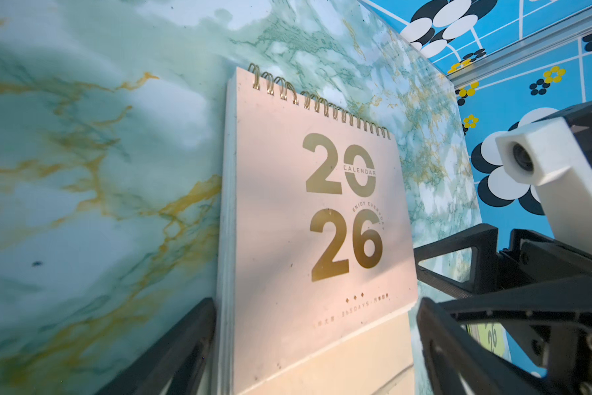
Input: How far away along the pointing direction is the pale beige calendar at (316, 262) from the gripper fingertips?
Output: ~3 centimeters
